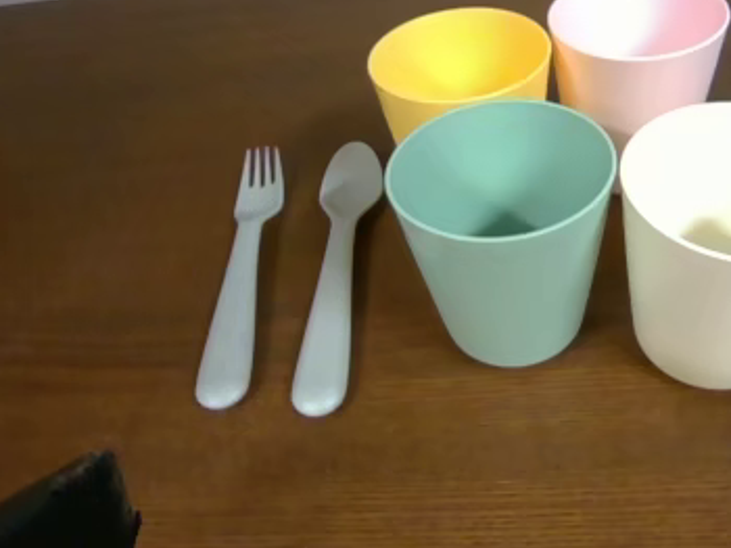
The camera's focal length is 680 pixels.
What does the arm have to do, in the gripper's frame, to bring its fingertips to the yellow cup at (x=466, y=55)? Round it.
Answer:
Right: 0 inches, up: 0 inches, forward: 10 inches
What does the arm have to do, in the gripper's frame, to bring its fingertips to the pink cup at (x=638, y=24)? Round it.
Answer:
Right: 3 inches, up: 1 inch, forward: 10 inches
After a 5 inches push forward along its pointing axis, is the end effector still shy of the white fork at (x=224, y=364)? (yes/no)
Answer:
Yes
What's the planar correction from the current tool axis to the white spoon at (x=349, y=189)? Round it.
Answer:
Left: 2 inches, down: 2 inches
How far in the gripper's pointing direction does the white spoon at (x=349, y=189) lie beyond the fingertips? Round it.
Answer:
10 inches
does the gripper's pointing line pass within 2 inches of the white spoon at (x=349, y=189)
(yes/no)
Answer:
No
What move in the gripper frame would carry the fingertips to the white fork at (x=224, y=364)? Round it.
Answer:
Left: 4 inches, down: 4 inches, forward: 6 inches
